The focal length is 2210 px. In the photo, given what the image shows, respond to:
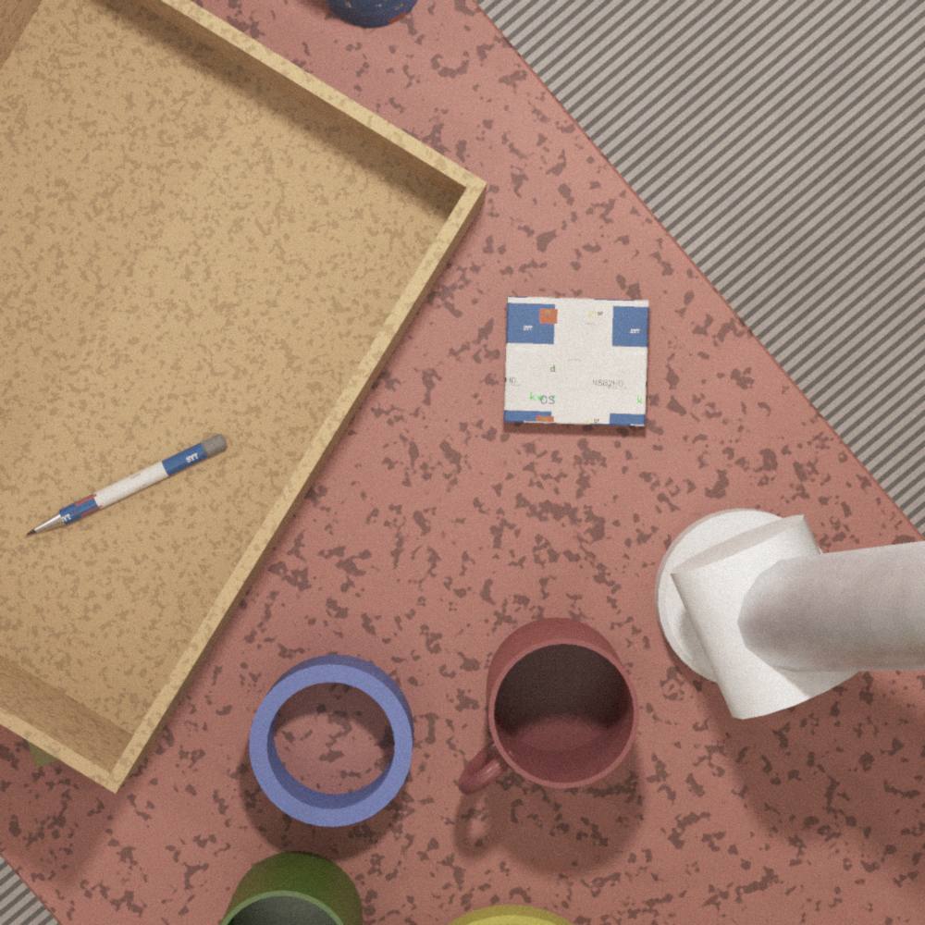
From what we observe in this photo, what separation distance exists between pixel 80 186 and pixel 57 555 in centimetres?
22.5

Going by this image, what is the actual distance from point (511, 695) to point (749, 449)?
0.210 m

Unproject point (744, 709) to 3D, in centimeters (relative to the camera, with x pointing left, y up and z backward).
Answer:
(-15.5, -13.6, -121.5)

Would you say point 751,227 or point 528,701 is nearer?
point 528,701

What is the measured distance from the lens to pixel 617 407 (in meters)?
1.327

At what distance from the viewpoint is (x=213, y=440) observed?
1.341 m

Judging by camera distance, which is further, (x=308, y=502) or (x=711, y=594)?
(x=308, y=502)

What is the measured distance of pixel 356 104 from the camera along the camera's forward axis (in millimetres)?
1226

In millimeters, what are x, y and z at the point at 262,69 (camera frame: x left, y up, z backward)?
(116, 227, -1276)

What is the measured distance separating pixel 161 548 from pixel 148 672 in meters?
0.076

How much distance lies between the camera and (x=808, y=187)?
200.2cm

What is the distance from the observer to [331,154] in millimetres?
1344

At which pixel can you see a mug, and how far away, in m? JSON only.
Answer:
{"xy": [555, 708], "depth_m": 1.355}

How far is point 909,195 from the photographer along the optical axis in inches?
78.84

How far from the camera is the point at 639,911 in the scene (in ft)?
4.476

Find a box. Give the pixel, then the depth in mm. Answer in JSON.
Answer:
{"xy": [575, 361], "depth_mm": 1326}

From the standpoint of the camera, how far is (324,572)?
53.40 inches

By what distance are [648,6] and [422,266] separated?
2.775 feet

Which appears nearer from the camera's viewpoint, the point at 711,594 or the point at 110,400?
the point at 711,594
